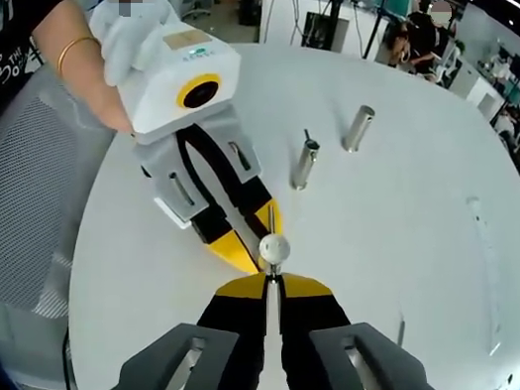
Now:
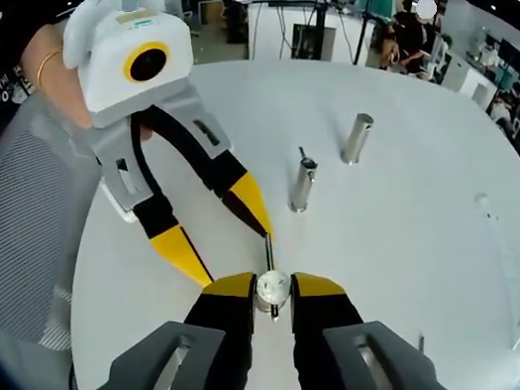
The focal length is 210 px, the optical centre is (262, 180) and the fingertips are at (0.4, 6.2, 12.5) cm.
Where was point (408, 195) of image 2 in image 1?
[402, 187]
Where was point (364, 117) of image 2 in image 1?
[367, 109]
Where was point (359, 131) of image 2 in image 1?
[361, 121]
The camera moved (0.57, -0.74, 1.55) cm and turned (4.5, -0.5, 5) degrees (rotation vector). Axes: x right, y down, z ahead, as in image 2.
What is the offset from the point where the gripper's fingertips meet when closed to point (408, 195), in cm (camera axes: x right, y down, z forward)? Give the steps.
Match in image 1: (402, 187)
Lens distortion: too large to triangulate
Estimated depth ≈ 21.7 cm
Right of the camera ≈ 18.3 cm
Down from the camera ≈ 1.8 cm
Offset = (right, down, depth) − fingertips = (18.3, 1.8, 21.7) − (0.4, 6.2, 12.5) = (17.9, -4.4, 9.2) cm
Between the fingers? no
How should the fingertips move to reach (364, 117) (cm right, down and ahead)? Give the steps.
Match in image 1: (367, 109)
Lens distortion: too large to triangulate
Estimated depth ≈ 20.1 cm
Right of the camera ≈ 11.0 cm
Down from the camera ≈ -6.8 cm
Offset = (right, down, depth) − fingertips = (11.0, -6.8, 20.1) − (0.4, 6.2, 12.5) = (10.6, -13.0, 7.6) cm
Between the fingers? no
